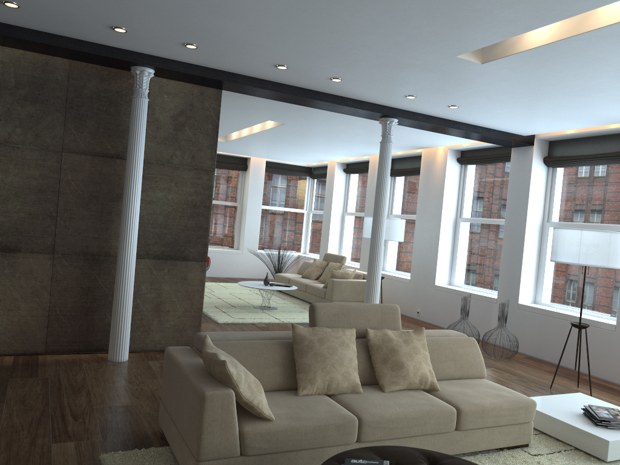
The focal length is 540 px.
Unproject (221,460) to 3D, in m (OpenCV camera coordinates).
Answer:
(-0.48, 1.24, 2.92)

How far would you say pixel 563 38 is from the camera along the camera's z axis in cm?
381

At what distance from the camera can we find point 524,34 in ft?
13.6

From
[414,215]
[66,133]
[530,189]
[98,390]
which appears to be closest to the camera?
[98,390]

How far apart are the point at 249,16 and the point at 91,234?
2.79m

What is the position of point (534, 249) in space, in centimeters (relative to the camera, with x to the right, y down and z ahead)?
(318, 24, 762)

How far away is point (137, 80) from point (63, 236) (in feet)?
5.58

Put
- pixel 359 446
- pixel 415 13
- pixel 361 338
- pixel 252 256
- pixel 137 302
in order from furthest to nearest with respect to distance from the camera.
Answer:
1. pixel 252 256
2. pixel 137 302
3. pixel 361 338
4. pixel 415 13
5. pixel 359 446

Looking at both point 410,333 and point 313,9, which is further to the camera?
point 410,333

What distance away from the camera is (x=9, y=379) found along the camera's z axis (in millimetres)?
4494

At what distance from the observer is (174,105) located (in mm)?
5690

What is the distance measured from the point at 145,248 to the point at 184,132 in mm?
1307

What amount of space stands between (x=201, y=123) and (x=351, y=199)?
7.05m

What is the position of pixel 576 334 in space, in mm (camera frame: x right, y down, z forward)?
(3321, 1273, 6701)

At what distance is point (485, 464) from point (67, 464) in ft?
8.71

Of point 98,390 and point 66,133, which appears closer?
point 98,390

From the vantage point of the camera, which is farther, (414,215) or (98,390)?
(414,215)

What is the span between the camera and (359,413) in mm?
3359

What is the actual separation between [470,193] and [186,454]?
7.19 metres

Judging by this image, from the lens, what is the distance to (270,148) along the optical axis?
11.2m

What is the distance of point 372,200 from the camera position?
36.3 ft

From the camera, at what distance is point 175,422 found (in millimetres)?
3292

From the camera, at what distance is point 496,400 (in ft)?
12.7
